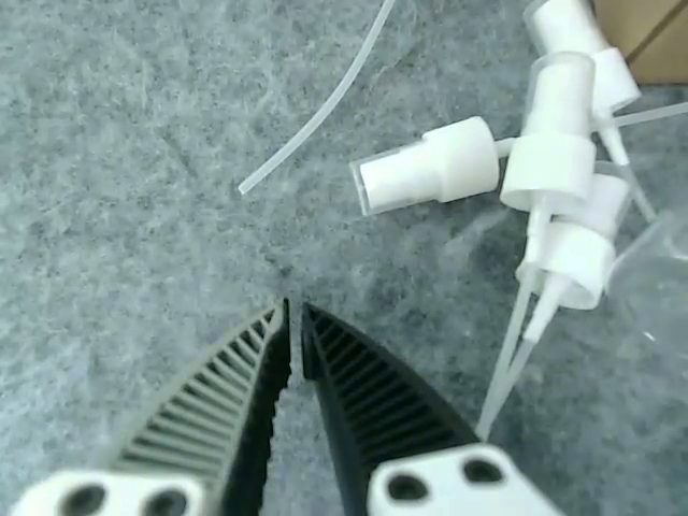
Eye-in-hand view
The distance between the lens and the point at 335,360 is 11 cm.
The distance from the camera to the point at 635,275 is 15 cm.
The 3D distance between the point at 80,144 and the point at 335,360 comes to 13 cm.
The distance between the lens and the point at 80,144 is 17 cm.
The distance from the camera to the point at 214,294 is 16 cm.
